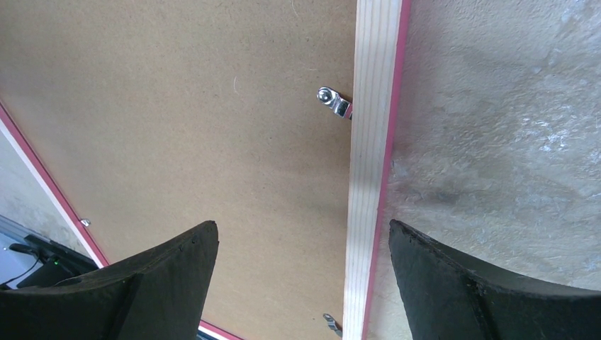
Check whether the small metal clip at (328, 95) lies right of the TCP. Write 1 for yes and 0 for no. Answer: 1
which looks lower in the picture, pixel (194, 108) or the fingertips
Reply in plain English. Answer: The fingertips are lower in the picture.
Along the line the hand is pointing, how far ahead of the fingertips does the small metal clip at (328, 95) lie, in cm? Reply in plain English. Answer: Measured along the approach axis, the fingertips are short of the small metal clip at (328, 95) by 2.9 cm.
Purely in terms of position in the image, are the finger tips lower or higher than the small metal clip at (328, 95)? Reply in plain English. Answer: In the image, the finger tips appear lower than the small metal clip at (328, 95).
